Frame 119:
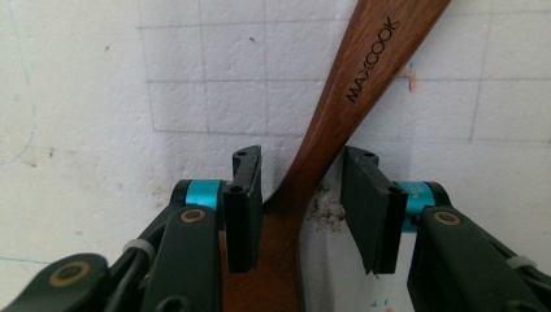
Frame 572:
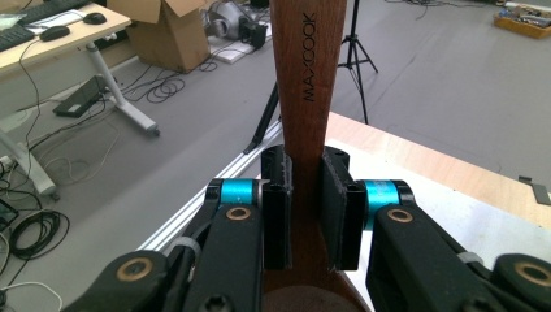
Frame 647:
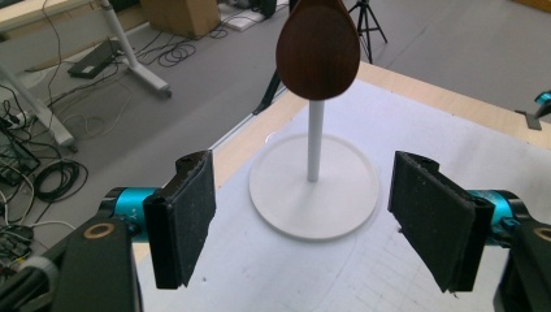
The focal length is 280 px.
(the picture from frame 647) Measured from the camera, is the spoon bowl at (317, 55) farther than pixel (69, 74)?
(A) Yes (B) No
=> B
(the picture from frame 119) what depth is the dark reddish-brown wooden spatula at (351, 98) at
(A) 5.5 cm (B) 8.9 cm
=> B
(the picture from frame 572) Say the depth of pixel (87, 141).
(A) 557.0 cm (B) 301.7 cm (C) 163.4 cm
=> C
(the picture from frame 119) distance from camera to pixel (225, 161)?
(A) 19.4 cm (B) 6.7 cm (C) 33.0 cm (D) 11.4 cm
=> D
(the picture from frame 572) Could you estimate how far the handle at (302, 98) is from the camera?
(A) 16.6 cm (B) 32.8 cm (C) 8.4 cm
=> C
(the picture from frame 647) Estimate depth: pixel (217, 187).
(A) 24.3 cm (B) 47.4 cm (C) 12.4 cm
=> B
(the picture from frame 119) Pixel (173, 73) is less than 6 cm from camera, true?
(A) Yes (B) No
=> B
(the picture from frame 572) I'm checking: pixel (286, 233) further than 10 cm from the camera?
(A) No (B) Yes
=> A
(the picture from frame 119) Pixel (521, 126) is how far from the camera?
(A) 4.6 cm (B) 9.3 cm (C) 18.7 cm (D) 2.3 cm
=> B
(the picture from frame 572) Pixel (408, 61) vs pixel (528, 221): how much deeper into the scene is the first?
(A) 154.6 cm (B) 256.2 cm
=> A
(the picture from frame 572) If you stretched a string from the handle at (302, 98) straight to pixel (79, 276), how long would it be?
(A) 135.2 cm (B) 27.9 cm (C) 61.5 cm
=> A
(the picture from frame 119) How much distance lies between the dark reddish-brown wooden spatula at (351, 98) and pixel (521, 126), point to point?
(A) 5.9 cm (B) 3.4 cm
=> A
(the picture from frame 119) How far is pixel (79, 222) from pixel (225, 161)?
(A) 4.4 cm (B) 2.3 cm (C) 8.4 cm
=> C
